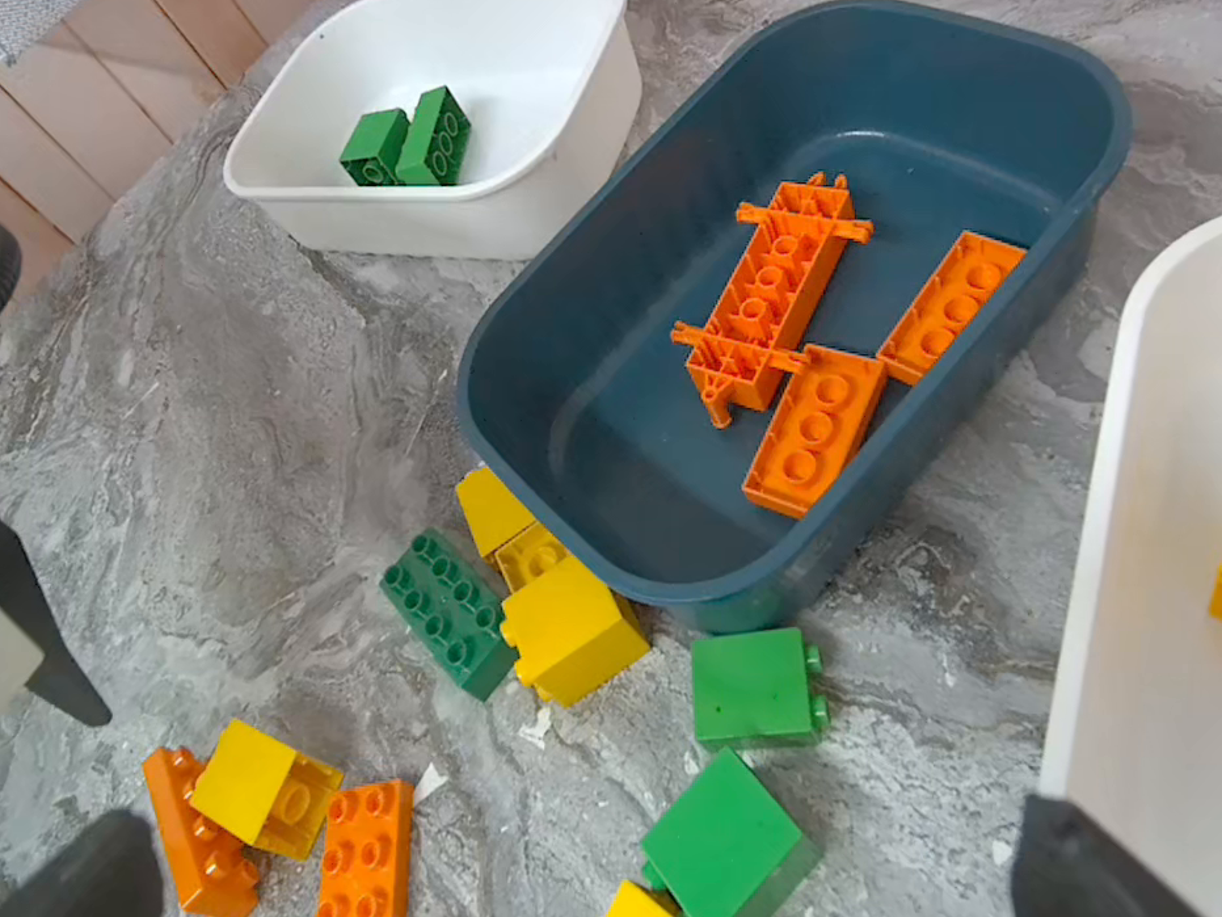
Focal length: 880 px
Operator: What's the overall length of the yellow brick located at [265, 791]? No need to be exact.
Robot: ~5 cm
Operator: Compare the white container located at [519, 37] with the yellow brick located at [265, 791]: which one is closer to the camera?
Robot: the yellow brick
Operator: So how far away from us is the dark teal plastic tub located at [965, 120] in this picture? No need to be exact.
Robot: ~37 cm
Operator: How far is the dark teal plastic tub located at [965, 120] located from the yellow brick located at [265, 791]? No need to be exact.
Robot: ~37 cm
